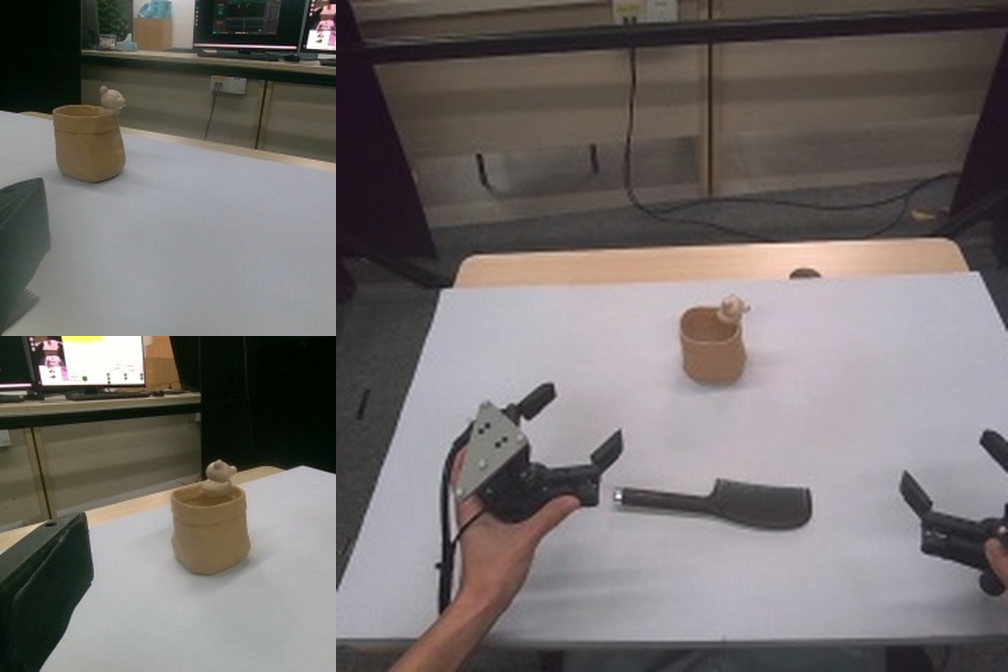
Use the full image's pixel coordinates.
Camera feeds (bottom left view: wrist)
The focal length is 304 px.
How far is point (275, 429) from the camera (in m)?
1.254
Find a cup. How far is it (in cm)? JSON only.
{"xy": [210, 528], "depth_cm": 28.6}
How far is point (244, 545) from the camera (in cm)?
31.8
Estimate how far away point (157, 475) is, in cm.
169.6
